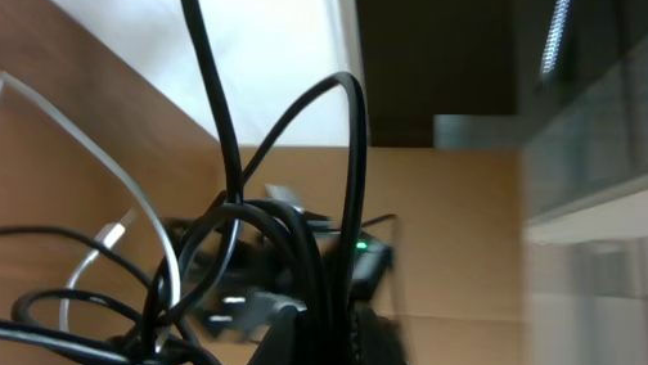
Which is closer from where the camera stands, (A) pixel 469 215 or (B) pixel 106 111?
(B) pixel 106 111

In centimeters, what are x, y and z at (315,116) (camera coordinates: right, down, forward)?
(-1.9, -14.8, 93.3)

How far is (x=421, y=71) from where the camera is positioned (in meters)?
1.05

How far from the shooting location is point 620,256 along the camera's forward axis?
2225 millimetres

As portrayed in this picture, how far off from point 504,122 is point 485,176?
0.17 m

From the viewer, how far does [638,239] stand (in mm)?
1987

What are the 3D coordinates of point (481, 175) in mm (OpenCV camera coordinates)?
(396, -18, 1044)

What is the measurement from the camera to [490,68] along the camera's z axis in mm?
1060

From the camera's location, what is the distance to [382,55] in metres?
1.03

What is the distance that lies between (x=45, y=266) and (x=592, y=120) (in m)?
2.42

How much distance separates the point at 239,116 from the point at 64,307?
51.6cm

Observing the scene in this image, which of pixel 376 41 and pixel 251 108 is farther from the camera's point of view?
pixel 376 41

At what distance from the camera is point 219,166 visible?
44.36 inches

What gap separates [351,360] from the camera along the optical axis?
0.08 meters

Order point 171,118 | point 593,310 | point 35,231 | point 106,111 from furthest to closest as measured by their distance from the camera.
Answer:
point 593,310 → point 171,118 → point 106,111 → point 35,231

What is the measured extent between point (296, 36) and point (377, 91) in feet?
1.56

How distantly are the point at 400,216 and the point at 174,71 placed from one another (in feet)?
2.03

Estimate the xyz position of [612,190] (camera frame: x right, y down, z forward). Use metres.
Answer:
(1.241, 0.036, 1.765)

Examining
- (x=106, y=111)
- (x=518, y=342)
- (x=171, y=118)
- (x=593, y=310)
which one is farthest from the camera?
(x=593, y=310)

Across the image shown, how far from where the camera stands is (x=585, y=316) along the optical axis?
2.48m

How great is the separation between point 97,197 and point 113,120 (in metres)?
0.13

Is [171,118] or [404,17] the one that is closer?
[171,118]

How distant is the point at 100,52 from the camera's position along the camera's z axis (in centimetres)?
63.2
